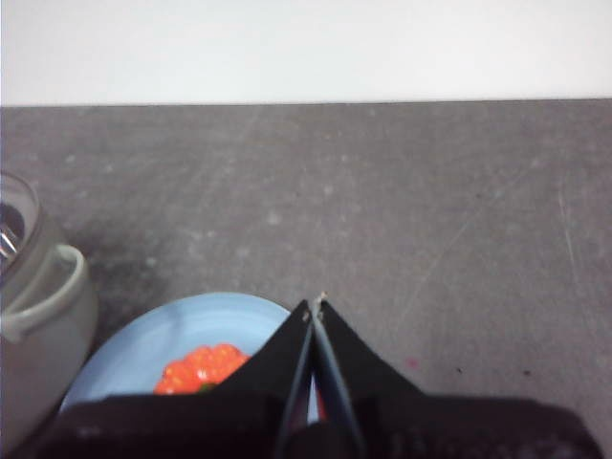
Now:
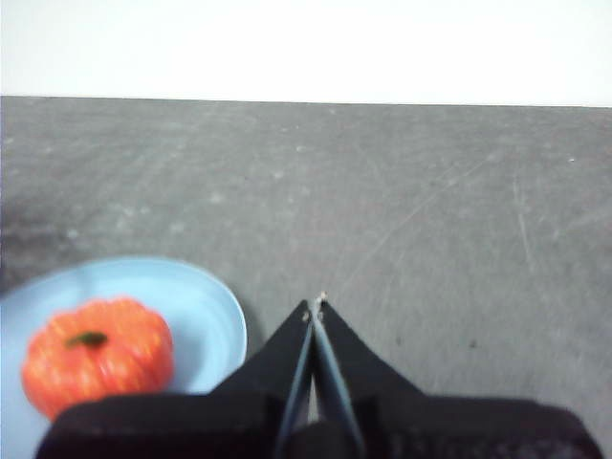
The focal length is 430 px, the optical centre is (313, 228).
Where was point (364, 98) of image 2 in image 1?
[403, 96]
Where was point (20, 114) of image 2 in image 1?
[74, 126]
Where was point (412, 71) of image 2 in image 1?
[452, 67]
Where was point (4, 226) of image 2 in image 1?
[87, 254]
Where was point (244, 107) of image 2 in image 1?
[285, 110]
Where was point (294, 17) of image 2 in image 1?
[333, 20]
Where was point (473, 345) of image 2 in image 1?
[527, 373]
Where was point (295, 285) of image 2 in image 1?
[359, 312]
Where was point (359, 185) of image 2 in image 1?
[407, 201]
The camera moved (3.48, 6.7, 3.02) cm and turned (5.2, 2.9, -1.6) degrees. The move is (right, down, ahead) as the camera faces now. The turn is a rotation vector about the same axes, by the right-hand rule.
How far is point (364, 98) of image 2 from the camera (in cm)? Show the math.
In image 1: (403, 96)
Lens distortion: small
With the camera's turn undone = (403, 96) rotated by (-5.2, -2.9, 1.6) degrees = (382, 141)
Parallax in y = 141 - 98 = 43 px
Pixels from centre = 141 - 228 = -87 px
Depth = (focal length × move down - pixels from centre × move ahead) / parallax = (430 × 6.7 - (-87) × 3.02) / 43 = (2881 - (-262.74)) / 43 = 3143.74 / 43 = 73.1 cm
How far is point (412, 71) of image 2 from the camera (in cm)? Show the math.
In image 1: (452, 67)
Lens distortion: small
With the camera's turn undone = (452, 67) rotated by (-5.2, -2.9, 1.6) degrees = (428, 116)
Parallax in y = 116 - 71 = 45 px
Pixels from centre = 116 - 228 = -112 px
Depth = (focal length × move down - pixels from centre × move ahead) / parallax = (430 × 6.7 - (-112) × 3.02) / 45 = (2881 - (-338.24)) / 45 = 3219.24 / 45 = 71.5 cm
